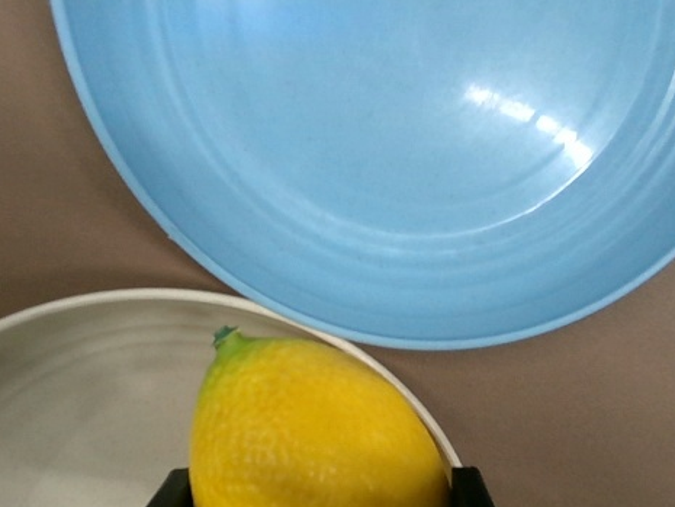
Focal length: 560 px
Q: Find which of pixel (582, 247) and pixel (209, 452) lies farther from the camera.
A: Pixel (582, 247)
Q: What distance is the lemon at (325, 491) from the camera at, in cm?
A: 13 cm
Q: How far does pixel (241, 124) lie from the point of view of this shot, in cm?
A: 17 cm
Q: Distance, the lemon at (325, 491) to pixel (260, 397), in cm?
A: 3 cm
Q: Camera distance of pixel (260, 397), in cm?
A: 14 cm
